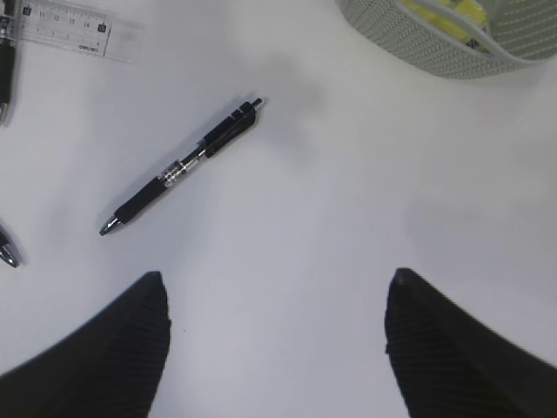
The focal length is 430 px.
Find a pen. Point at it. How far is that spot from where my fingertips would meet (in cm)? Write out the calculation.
Where the fingertips would meet: pixel (276, 282), depth ≈ 12.1 cm
Pen: pixel (242, 119), depth ≈ 31.0 cm
Ahead = object depth - fingertip depth = 31.0 - 12.1 = 18.9 cm
Right of the fingertips ≈ -2.6 cm
Down from the fingertips ≈ -7.8 cm
Total distance = √(ahead² + right² + down²) = √(18.9² + (-2.6)² + (-7.8)²) = 20.6 cm
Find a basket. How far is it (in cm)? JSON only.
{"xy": [519, 39], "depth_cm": 31.2}
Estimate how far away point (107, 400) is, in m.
0.079
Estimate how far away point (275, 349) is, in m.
0.321
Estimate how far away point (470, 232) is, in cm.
35.1
